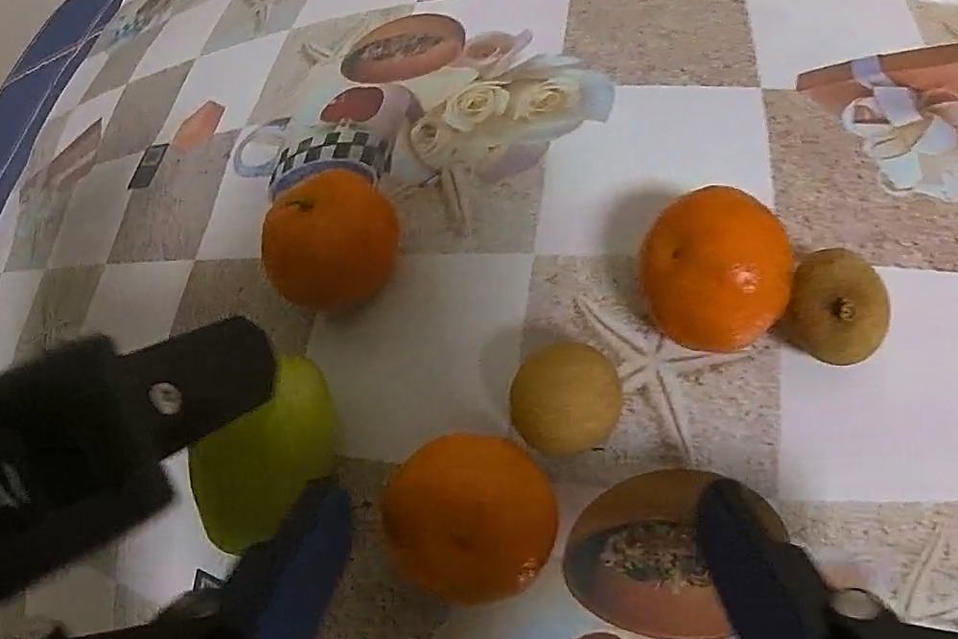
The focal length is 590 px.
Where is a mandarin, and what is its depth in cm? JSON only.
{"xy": [715, 257], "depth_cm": 11.6}
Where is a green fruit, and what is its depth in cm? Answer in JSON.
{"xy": [252, 469], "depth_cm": 12.5}
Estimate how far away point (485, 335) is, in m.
0.157
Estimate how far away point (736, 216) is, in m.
0.118
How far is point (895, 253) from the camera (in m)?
0.135
